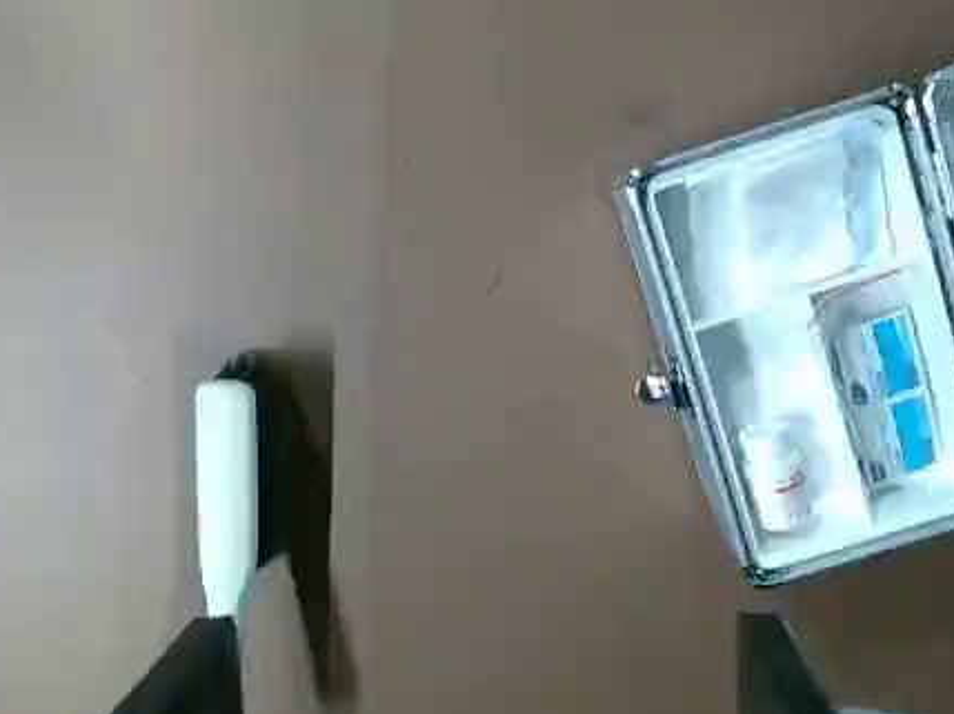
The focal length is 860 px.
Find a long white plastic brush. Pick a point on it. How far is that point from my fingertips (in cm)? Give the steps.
Where the fingertips would meet: pixel (496, 623), depth ≈ 15.6 cm
Long white plastic brush: pixel (225, 408), depth ≈ 53.9 cm
Forward = object depth - fingertip depth = 53.9 - 15.6 = 38.3 cm
Right of the fingertips ≈ -19.1 cm
Down from the fingertips ≈ 0.0 cm
Total distance = sqrt(forward^2 + right^2 + down^2) = sqrt(38.3^2 + (-19.1)^2 + 0.0^2) = 42.8 cm
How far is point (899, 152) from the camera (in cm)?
46.6
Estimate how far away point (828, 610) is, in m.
0.61
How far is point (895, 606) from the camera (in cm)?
61.5
